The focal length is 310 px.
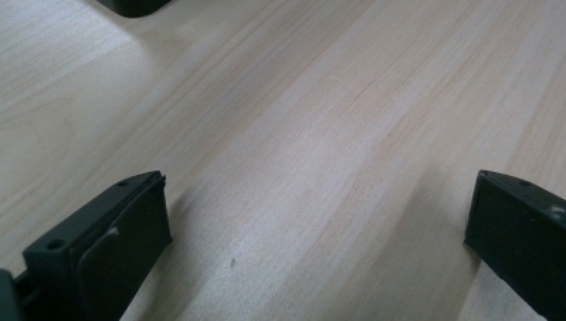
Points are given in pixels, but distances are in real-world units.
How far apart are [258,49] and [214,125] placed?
0.138 ft

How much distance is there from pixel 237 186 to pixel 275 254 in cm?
2.6

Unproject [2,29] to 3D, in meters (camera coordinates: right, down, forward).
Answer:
(-0.126, -0.059, 0.140)

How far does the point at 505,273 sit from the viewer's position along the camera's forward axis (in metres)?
0.071

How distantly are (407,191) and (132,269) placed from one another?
8.5 cm

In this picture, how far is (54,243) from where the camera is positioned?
0.056 m

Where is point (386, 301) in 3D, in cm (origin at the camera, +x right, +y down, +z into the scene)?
(3.0, 4.1, 8.8)

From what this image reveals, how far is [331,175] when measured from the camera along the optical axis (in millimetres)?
107

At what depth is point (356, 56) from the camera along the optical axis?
0.430 feet

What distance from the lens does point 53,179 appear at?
107mm

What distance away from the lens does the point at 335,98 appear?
121mm

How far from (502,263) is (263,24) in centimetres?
12.6

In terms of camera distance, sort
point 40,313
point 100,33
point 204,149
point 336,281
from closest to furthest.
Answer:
point 40,313 → point 336,281 → point 204,149 → point 100,33

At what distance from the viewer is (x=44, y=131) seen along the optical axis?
116 mm

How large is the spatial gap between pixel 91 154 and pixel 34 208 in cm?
2.4

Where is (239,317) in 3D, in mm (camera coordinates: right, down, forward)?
(-13, 45, 87)

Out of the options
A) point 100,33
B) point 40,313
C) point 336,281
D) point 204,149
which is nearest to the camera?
point 40,313

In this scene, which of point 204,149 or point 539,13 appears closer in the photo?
point 204,149

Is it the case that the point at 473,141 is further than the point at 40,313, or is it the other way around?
the point at 473,141

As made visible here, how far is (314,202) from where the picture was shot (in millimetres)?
102

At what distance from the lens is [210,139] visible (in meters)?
0.113

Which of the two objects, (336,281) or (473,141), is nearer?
(336,281)

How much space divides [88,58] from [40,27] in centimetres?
3.3
